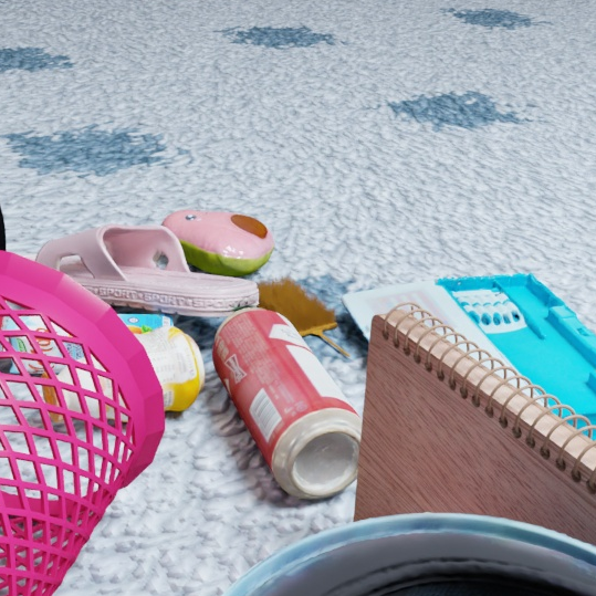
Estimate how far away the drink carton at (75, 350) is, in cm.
77.6
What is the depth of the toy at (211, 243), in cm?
94.3
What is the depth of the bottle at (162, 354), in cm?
71.2
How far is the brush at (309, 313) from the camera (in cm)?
85.7
